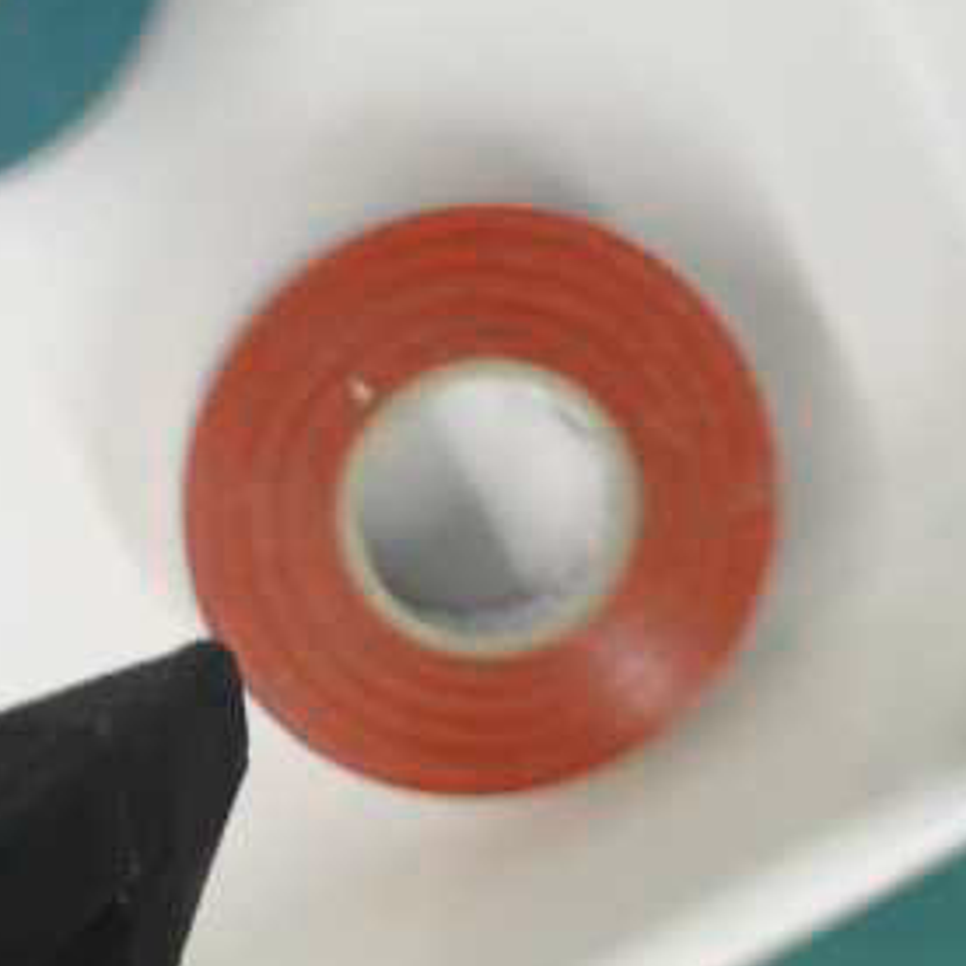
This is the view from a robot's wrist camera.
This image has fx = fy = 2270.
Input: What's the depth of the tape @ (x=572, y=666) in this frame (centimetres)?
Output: 28.5 cm
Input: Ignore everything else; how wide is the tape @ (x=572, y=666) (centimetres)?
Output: 7.3 cm
